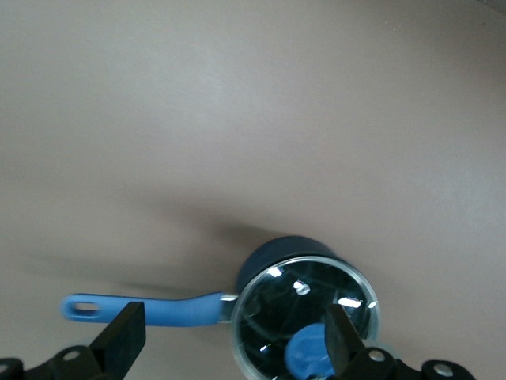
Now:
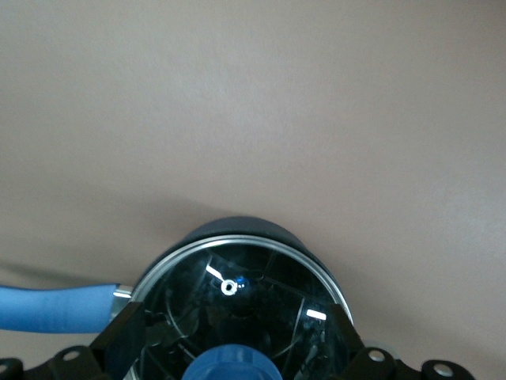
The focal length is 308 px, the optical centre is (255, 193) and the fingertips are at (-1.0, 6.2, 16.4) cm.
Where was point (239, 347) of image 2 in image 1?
[320, 324]
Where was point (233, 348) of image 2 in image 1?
[316, 325]
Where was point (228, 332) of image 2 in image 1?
[304, 318]
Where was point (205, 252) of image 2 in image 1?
[285, 268]
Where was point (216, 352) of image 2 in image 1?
[306, 329]
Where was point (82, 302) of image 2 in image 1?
[204, 305]
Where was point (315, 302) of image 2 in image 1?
[353, 295]
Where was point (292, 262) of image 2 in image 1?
[339, 271]
